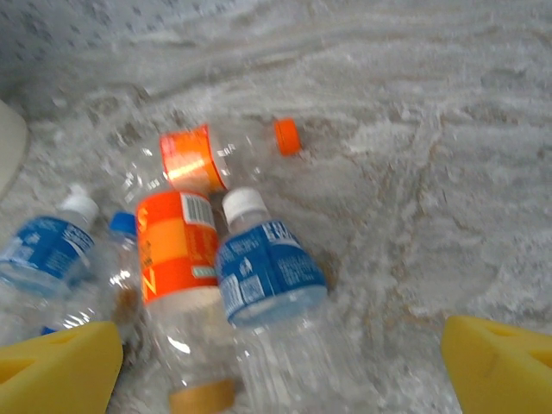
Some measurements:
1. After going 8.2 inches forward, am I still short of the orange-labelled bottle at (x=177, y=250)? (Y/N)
N.
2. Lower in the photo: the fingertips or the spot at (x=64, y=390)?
The spot at (x=64, y=390).
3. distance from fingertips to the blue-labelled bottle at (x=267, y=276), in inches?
3.9 inches.
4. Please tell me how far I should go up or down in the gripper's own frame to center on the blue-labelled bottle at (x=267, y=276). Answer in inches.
Down 1.8 inches.
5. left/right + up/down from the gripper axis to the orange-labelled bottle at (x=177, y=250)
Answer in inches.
Left 2.6 inches, down 2.0 inches.
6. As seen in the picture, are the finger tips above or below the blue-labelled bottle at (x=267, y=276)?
Below.
